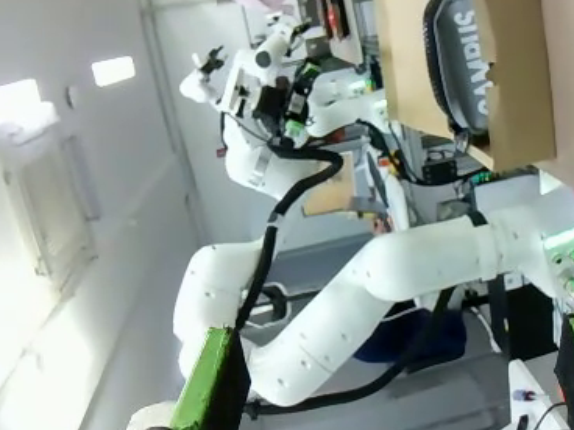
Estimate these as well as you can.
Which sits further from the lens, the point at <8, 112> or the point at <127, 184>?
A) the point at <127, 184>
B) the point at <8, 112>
A
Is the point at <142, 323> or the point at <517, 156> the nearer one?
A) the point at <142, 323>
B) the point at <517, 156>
B
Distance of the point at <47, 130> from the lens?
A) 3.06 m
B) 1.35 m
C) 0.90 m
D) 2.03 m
A
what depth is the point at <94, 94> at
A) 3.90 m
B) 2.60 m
A
